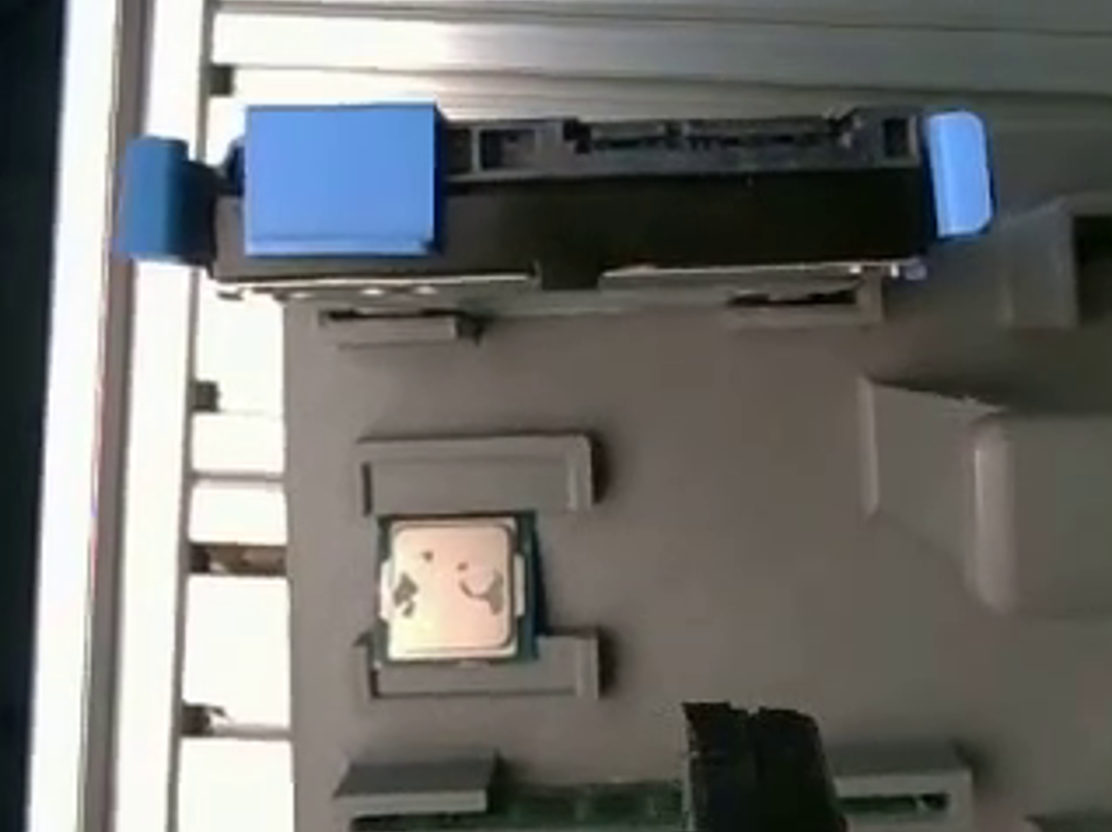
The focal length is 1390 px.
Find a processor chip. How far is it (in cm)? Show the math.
Location: (452, 575)
Opposite edges: (379, 590), (526, 590)
Size in the image = 526 - 379 = 147 px
Real size ~ 3.4 cm
Distance = focal length * real size / size in the image = 1390 * 3.4 / 147 = 32.1 cm
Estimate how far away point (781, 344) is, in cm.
33.7
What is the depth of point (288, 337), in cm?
33.8
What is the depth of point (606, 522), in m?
0.335
